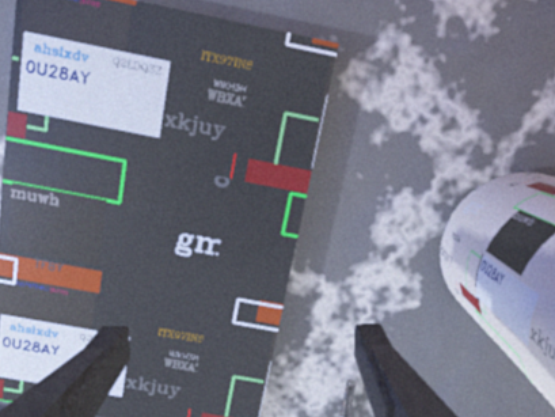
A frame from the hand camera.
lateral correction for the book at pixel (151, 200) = left
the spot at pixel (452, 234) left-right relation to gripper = right
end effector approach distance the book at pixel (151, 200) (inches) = 3
